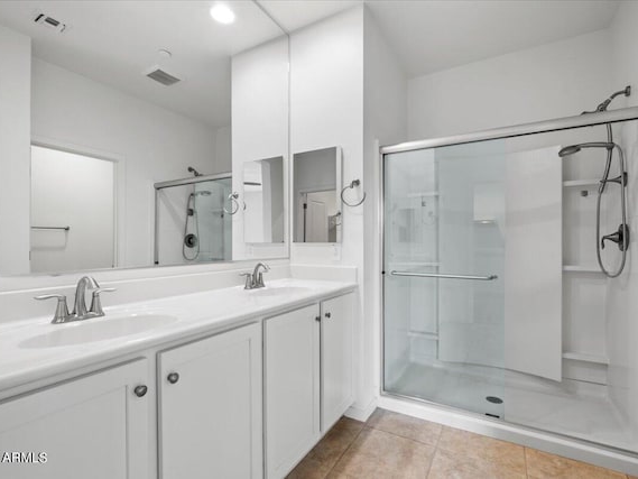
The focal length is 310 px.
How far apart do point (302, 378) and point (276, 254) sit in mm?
958

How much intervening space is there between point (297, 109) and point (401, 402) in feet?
6.96

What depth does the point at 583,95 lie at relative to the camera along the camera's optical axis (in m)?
2.28

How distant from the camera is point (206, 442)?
96 cm

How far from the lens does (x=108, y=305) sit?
1248mm

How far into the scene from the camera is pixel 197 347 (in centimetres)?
95

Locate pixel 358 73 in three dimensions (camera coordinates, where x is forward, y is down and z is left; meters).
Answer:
(1.97, -1.05, -0.25)

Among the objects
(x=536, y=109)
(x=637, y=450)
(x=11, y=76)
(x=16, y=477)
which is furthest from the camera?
(x=536, y=109)

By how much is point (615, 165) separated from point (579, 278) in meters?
0.78

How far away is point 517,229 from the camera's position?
7.31ft

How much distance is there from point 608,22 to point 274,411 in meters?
3.23

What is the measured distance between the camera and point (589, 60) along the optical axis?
2.26m

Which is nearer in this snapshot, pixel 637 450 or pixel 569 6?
pixel 637 450

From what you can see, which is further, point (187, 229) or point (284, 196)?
point (284, 196)

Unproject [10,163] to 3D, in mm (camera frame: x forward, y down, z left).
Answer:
(1065, -255, 1032)

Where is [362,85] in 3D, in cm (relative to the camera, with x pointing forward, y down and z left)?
(195, -96, -28)

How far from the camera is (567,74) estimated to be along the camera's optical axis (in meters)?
2.33

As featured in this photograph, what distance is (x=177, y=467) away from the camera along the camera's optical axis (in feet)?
2.89

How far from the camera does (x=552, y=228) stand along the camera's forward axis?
215 cm

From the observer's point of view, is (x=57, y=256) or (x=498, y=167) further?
(x=498, y=167)

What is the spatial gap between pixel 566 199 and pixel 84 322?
283cm

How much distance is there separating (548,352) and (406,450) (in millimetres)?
1280

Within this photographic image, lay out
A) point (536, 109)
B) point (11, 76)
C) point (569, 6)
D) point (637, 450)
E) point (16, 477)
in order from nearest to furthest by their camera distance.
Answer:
point (16, 477) < point (11, 76) < point (637, 450) < point (569, 6) < point (536, 109)
